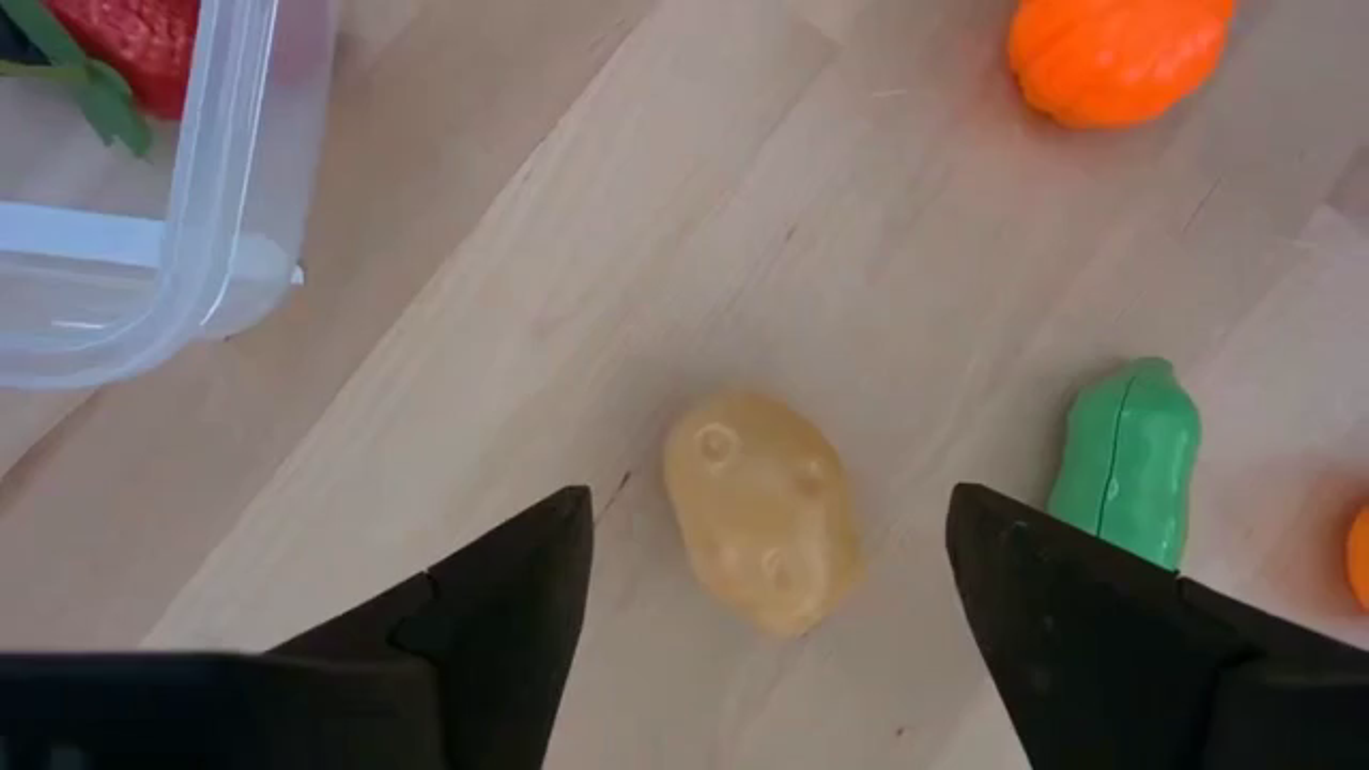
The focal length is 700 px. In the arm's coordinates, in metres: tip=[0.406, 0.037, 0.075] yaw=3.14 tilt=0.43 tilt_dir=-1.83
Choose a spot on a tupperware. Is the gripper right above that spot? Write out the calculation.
Tupperware: at (217, 204)
Where the gripper would land: (711, 490)
Gap right in the picture ≈ -0.087 m
Gap up in the picture ≈ 0.051 m
Picture right, in the arm's axes = (cos(yaw), sin(yaw)) = (cos(3.14), sin(3.14)) = (-1.000, 0.002)
Picture up, in the arm's axes = (-sin(yaw), cos(yaw)) = (-0.002, -1.000)
Move = gap right × picture right + gap up × picture up = -0.087 × (-1.000, 0.002) + 0.051 × (-0.002, -1.000) = (0.087, -0.051) m
Goal = tip + move = (0.406, 0.037) + (0.087, -0.051) = (0.493, -0.014) m
Distance to move = √(0.087² + (-0.051)²) = 0.101 m
Lined up (within 0.02 m)? 0.101 ≥ 0.02, so no
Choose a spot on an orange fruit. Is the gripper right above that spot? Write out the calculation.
Orange fruit: at (1113, 50)
Where the gripper would land: (711, 490)
Gap right in the picture ≈ 0.100 m
Gap up in the picture ≈ 0.106 m
Picture right, in the arm's axes = (cos(yaw), sin(yaw)) = (cos(3.14), sin(3.14)) = (-1.000, 0.002)
Picture up, in the arm's axes = (-sin(yaw), cos(yaw)) = (-0.002, -1.000)
Move = gap right × picture right + gap up × picture up = 0.100 × (-1.000, 0.002) + 0.106 × (-0.002, -1.000) = (-0.100, -0.106) m
Goal = tip + move = (0.406, 0.037) + (-0.100, -0.106) = (0.306, -0.069) m
Distance to move = √((-0.100)² + (-0.106)²) = 0.146 m
Lined up (within 0.02 m)? 0.146 ≥ 0.02, so no
